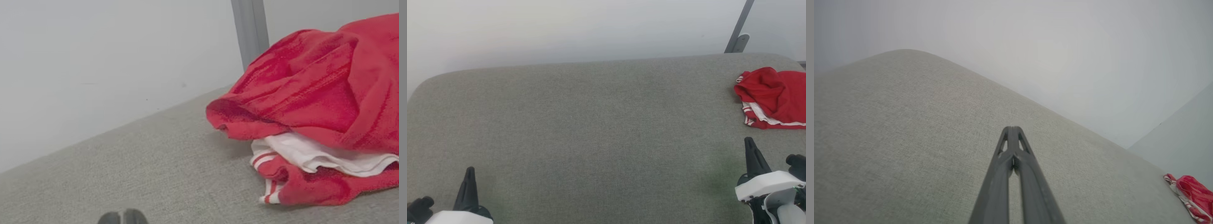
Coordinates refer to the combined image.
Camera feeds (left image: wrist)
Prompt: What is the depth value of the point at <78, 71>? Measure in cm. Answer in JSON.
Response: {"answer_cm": 56.5}

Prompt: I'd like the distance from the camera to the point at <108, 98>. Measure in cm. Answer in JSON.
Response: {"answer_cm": 59.7}

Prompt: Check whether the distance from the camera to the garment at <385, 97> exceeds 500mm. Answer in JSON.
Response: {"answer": false}

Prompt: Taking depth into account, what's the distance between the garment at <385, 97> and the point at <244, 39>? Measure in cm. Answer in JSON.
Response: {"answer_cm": 42.3}

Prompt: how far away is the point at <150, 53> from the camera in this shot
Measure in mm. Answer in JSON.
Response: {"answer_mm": 598}

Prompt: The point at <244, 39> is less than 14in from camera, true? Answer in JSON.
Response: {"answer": false}

